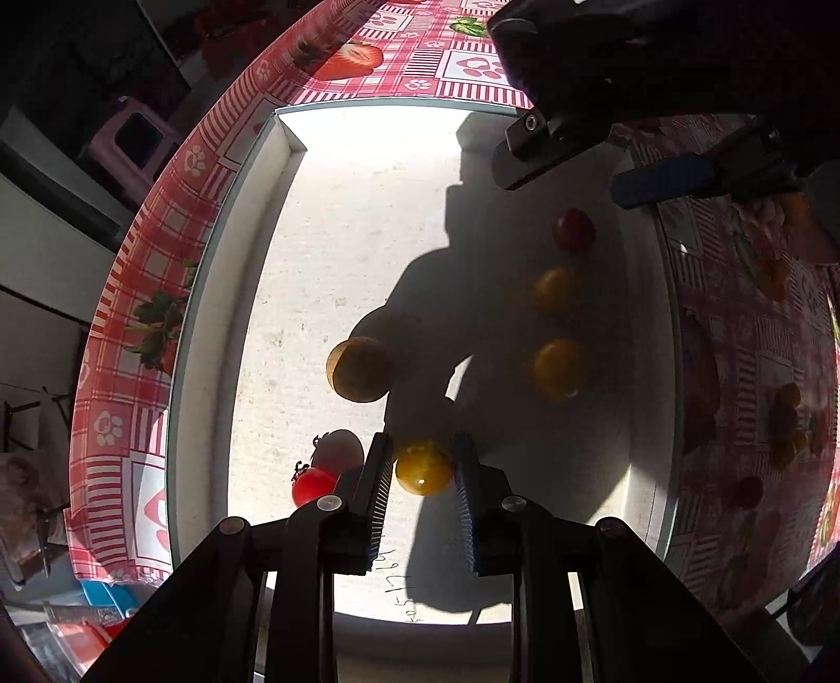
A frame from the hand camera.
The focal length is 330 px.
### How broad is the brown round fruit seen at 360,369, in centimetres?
approx. 2.6cm

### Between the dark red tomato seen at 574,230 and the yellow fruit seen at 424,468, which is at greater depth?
the dark red tomato

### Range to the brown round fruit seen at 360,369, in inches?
approx. 4.6in

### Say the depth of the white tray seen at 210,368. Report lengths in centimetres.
approx. 13.0cm

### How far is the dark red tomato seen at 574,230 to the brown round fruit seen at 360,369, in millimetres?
approx. 118mm

